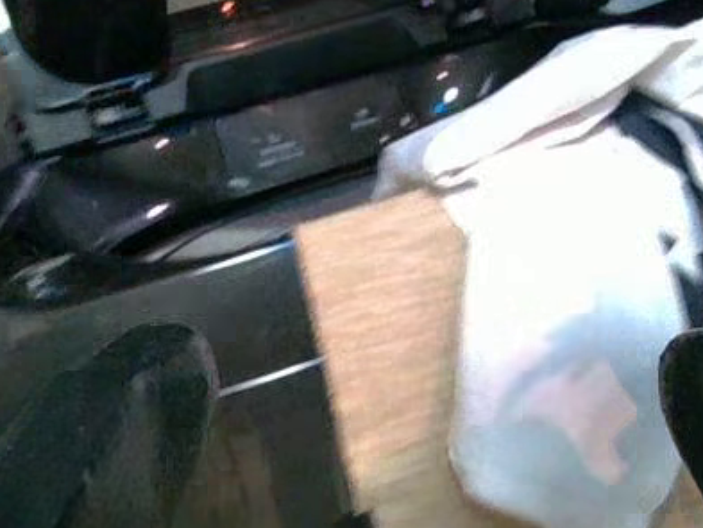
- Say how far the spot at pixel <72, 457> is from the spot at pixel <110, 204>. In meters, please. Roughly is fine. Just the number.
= 0.60
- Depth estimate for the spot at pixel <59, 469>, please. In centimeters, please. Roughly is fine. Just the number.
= 6
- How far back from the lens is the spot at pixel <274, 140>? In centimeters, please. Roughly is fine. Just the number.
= 69
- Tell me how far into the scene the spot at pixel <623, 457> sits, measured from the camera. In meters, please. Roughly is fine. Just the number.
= 0.28
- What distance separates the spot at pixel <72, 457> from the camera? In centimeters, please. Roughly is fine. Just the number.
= 7
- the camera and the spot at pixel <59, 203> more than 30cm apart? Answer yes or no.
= Yes
